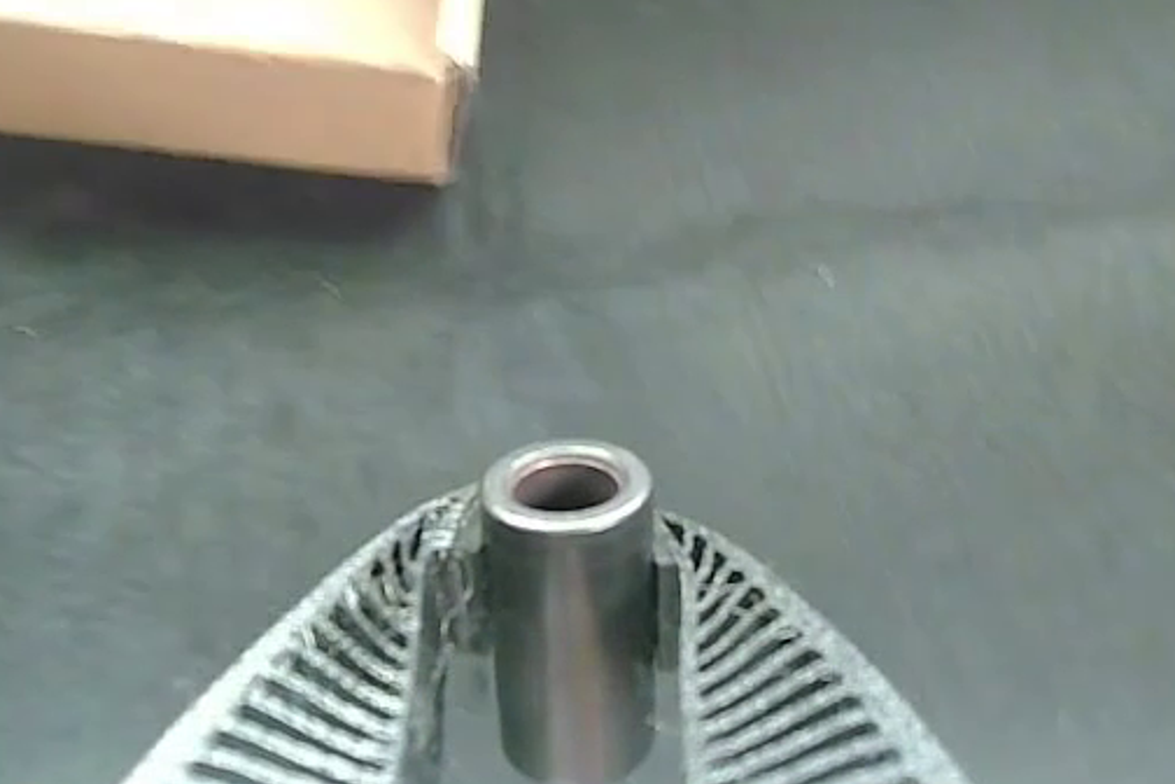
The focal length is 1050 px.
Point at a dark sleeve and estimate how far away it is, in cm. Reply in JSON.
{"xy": [563, 612], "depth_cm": 11.6}
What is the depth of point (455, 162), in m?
0.254
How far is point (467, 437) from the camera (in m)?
0.222
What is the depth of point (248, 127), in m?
0.229
